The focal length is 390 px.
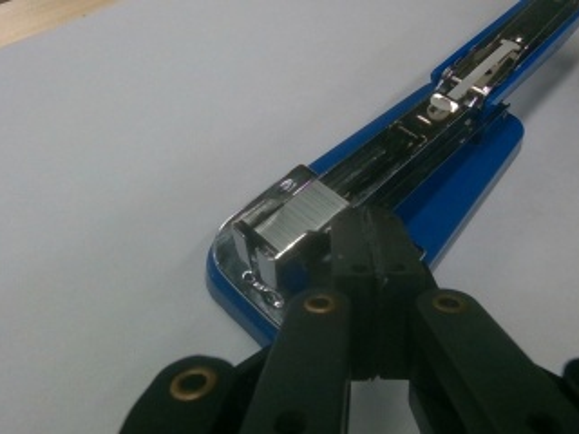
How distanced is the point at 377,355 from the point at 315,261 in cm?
2.4

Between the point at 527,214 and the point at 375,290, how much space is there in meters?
0.10

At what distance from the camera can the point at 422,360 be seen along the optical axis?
2.66 inches

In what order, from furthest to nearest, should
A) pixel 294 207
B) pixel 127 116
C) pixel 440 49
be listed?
pixel 440 49 > pixel 127 116 > pixel 294 207

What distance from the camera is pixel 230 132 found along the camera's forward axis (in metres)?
0.17

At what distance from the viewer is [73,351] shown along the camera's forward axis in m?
0.12

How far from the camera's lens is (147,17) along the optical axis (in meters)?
0.23

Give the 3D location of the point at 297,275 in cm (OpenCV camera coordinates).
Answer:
(0.2, 1.3, 8.7)

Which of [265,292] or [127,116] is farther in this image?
[127,116]

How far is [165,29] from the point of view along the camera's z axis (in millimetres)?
221

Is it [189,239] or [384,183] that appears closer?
[384,183]

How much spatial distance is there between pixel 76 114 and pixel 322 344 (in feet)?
0.56

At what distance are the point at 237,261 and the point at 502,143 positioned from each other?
111 mm

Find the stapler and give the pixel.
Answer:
(373,237)

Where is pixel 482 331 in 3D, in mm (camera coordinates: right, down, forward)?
(31, 18, 60)

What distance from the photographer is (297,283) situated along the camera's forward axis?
0.09m

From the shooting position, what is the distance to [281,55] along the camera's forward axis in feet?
0.67

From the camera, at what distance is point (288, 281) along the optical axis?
0.09 metres
